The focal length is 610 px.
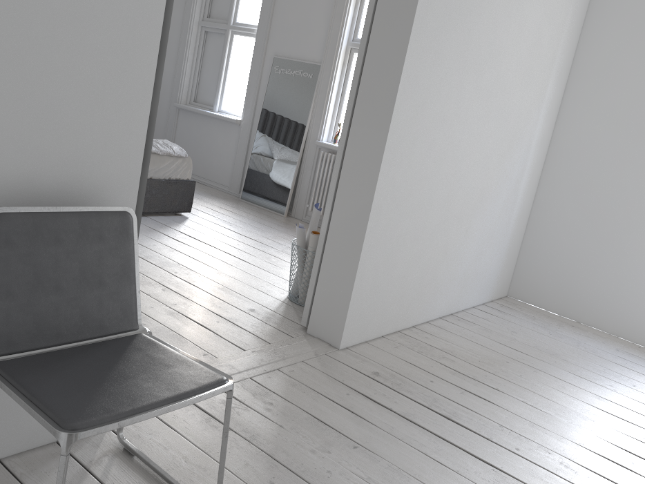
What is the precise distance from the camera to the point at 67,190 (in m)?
1.73

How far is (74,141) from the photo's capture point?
1.70 meters

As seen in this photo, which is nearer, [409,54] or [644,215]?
[409,54]

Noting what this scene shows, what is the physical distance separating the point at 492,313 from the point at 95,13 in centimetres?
345

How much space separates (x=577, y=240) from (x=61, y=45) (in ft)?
13.1

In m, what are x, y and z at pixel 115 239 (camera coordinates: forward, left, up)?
(1.74, 0.58, 0.01)

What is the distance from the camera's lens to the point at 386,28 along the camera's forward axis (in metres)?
2.88

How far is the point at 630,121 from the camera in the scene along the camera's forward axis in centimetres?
431

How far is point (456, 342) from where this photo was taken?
3.61m

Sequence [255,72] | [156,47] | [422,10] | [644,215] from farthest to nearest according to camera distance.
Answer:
[255,72] > [644,215] > [422,10] > [156,47]

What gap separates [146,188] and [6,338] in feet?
11.6

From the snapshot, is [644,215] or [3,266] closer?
[3,266]

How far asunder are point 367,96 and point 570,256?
8.15 feet

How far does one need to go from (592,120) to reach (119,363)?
401 centimetres

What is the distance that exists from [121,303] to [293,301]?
1999mm

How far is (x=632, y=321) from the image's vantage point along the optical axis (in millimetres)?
4377

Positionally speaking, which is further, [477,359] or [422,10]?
[477,359]

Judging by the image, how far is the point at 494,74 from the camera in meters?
3.59

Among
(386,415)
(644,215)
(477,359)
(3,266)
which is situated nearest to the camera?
(3,266)

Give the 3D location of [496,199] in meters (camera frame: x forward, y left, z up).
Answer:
(4.17, -1.19, 0.29)

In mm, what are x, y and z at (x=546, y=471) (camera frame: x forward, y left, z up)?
(2385, -873, -895)

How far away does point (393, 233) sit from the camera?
3.22 meters

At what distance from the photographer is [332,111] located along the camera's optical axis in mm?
5996
